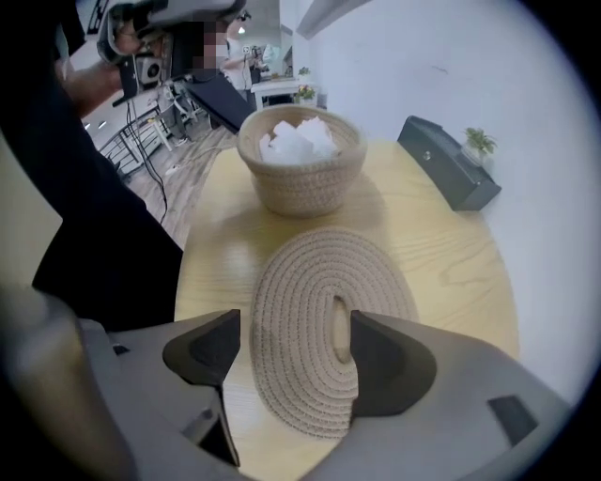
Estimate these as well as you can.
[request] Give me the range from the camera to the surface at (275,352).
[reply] 114mm
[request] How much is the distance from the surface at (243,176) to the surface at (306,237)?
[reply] 174mm
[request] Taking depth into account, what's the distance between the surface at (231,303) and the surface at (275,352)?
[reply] 69mm
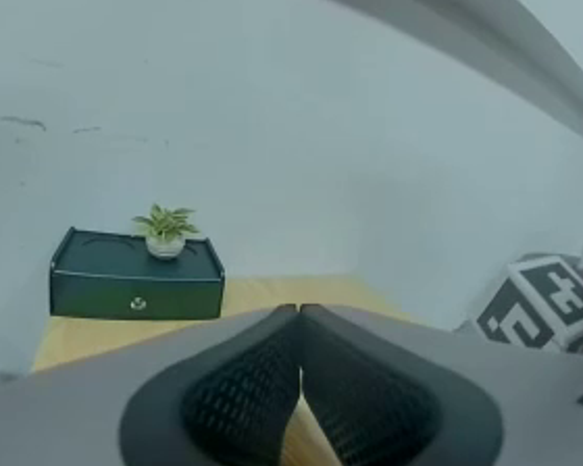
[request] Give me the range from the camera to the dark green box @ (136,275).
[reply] 417mm
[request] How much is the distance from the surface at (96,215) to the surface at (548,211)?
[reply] 1804mm
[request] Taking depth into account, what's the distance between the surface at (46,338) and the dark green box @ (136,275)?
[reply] 141mm
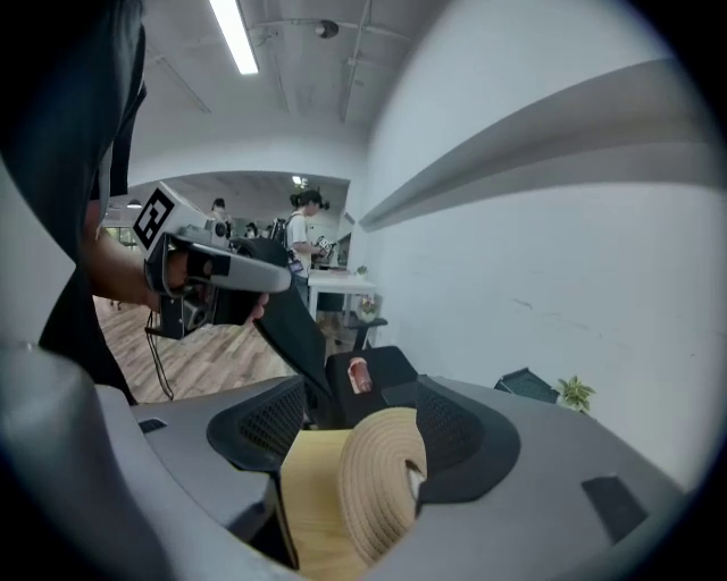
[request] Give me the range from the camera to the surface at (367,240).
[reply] 2323mm
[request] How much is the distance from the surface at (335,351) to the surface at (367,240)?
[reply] 1499mm
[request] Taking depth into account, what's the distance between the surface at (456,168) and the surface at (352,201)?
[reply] 1956mm
